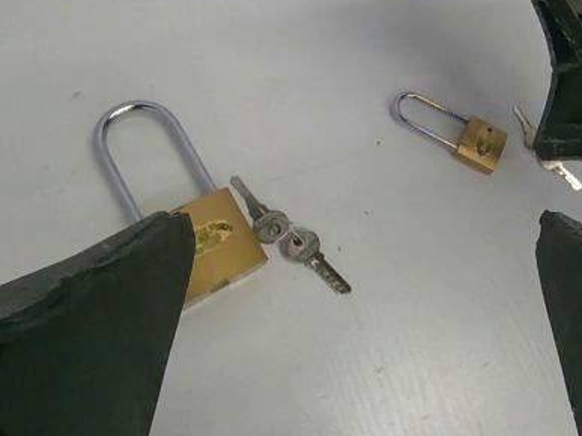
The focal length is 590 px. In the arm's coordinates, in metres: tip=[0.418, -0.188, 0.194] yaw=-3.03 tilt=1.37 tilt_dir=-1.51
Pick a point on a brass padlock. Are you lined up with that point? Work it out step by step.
Brass padlock: at (478, 148)
Going straight down, the gripper lands at: (280, 342)
Gap right in the image ≈ 0.110 m
Gap up in the image ≈ 0.119 m
Image right, in the arm's axes = (cos(yaw), sin(yaw)) = (cos(-3.03), sin(-3.03)) = (-0.994, -0.111)
Image up, in the arm's axes = (-sin(yaw), cos(yaw)) = (0.111, -0.994)
Move = gap right × image right + gap up × image up = 0.110 × (-0.994, -0.111) + 0.119 × (0.111, -0.994) = (-0.096, -0.130) m
Target = tip + move = (0.418, -0.188) + (-0.096, -0.130) = (0.322, -0.318) m
Distance to move = √((-0.096)² + (-0.130)²) = 0.162 m
Lined up (within 0.02 m)? 0.162 ≥ 0.02, so no
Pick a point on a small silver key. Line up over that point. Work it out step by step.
Small silver key: at (298, 245)
Going straight down, the gripper lands at: (280, 342)
Gap right in the image ≈ 0.006 m
Gap up in the image ≈ 0.050 m
Image right, in the arm's axes = (cos(yaw), sin(yaw)) = (cos(-3.03), sin(-3.03)) = (-0.994, -0.111)
Image up, in the arm's axes = (-sin(yaw), cos(yaw)) = (0.111, -0.994)
Move = gap right × image right + gap up × image up = 0.006 × (-0.994, -0.111) + 0.050 × (0.111, -0.994) = (0.000, -0.050) m
Target = tip + move = (0.418, -0.188) + (0.000, -0.050) = (0.418, -0.238) m
Distance to move = √(0.000² + (-0.050)²) = 0.050 m
Lined up before the move (within 0.02 m)? 0.050 ≥ 0.02, so no
